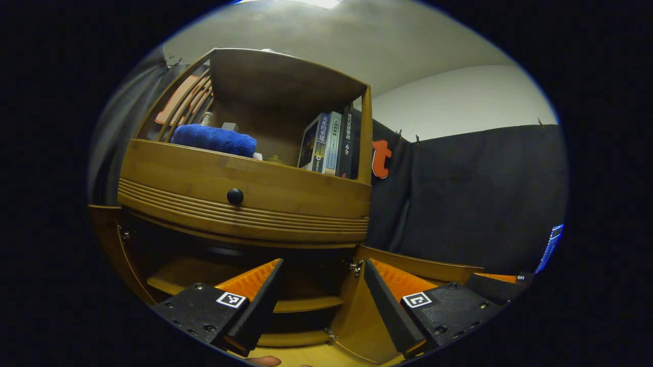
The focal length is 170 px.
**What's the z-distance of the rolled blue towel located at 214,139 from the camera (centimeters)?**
23.3cm

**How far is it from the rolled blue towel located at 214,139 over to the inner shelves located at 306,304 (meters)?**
0.473m

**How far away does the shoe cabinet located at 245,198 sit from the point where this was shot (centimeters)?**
22.8cm

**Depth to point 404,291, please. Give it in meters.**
0.076m

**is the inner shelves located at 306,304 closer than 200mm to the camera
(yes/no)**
no

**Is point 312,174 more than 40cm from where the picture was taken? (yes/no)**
no

